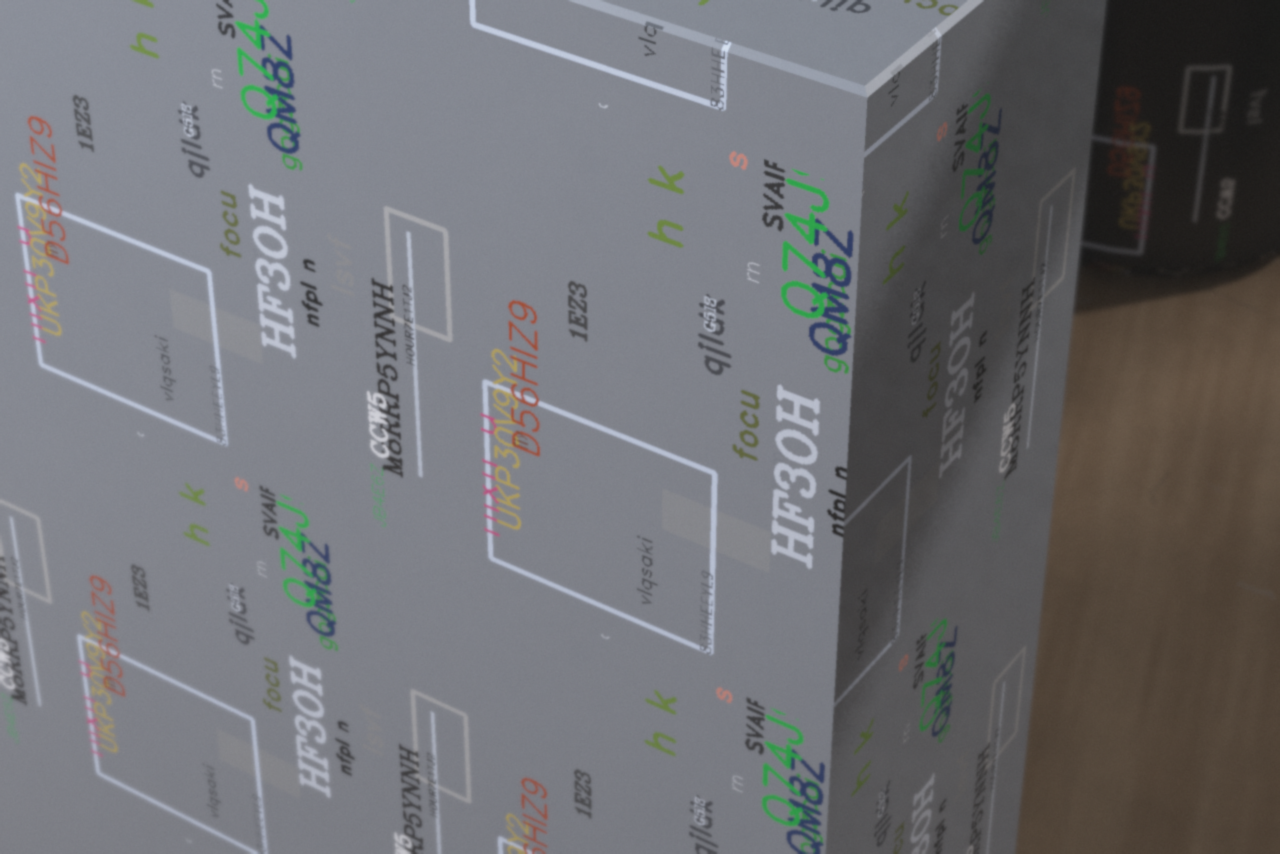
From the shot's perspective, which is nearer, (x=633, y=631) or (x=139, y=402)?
(x=633, y=631)

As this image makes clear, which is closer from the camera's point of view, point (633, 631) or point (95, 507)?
point (633, 631)

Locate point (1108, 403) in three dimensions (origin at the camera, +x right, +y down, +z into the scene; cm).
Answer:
(9.8, -0.5, 62.8)

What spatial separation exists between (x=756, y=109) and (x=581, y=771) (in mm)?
114

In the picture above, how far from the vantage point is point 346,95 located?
0.366 metres

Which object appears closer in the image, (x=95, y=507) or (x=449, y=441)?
(x=449, y=441)

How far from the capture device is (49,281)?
419 millimetres

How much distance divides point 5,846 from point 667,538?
0.180m

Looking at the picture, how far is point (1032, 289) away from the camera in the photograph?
382mm

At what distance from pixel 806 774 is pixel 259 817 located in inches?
4.35

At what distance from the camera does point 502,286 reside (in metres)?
0.367

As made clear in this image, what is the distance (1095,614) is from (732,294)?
245 mm

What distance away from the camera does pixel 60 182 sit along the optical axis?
40.6 centimetres

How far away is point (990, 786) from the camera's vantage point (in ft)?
1.426

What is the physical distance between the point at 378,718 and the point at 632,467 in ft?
0.250

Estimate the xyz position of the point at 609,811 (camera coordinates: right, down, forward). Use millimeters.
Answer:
(-4, 52, 407)

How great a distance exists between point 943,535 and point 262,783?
12.3 cm

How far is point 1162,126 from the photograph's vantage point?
637 mm

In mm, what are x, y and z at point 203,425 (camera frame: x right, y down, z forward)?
(-60, 0, 415)

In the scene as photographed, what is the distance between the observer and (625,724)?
39.6 cm

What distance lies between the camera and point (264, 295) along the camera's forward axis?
39.4 cm
